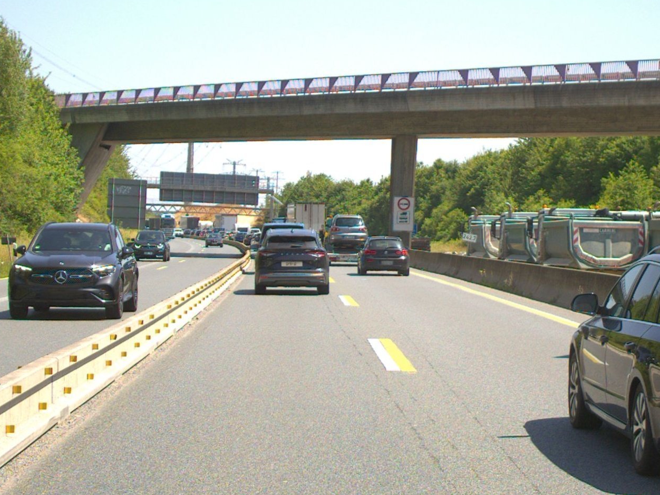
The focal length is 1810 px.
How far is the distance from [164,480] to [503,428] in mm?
3917

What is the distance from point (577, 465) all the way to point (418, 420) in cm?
288

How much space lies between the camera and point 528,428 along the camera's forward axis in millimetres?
14257

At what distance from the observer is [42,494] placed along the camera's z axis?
10317mm

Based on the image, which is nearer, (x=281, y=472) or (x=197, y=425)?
(x=281, y=472)

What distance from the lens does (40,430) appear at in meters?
12.4

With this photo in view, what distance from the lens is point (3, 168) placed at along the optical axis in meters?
70.6

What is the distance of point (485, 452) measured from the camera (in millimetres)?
12630

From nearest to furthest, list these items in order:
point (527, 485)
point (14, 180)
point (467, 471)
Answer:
point (527, 485) → point (467, 471) → point (14, 180)

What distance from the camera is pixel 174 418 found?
575 inches

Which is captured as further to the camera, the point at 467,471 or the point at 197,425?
the point at 197,425

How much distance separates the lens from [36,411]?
486 inches

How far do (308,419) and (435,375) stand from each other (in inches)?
187

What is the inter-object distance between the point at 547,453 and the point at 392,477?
5.74ft

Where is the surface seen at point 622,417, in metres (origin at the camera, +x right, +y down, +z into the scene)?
(2.09, 1.20, 12.85)

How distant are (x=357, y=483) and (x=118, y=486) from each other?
4.72ft

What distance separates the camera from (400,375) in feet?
62.8

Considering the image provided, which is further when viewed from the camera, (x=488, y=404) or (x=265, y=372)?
(x=265, y=372)

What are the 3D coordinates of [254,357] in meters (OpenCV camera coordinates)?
(-0.89, 1.29, 21.37)

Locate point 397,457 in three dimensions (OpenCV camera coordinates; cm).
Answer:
(46, 142, 1228)

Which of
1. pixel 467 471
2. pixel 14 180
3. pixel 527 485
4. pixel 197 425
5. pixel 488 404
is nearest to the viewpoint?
pixel 527 485

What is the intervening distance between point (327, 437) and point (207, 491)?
2.94 metres

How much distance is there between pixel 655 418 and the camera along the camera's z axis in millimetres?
11335
